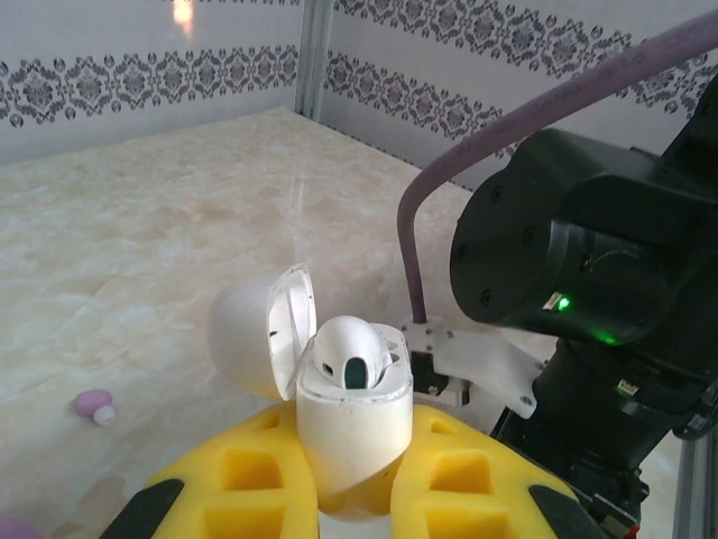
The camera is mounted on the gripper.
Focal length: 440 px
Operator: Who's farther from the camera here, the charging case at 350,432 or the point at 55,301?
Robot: The point at 55,301.
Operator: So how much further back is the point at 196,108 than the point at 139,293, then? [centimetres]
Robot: 30.7 centimeters.
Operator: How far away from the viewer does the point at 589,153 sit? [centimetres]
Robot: 13.7 centimeters.
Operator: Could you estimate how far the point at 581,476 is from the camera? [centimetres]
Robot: 18.9 centimeters.
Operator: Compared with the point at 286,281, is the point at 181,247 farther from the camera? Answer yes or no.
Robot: Yes.
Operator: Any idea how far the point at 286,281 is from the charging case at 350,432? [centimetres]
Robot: 3.2 centimeters.
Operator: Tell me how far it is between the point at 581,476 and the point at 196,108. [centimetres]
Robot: 69.2 centimeters.
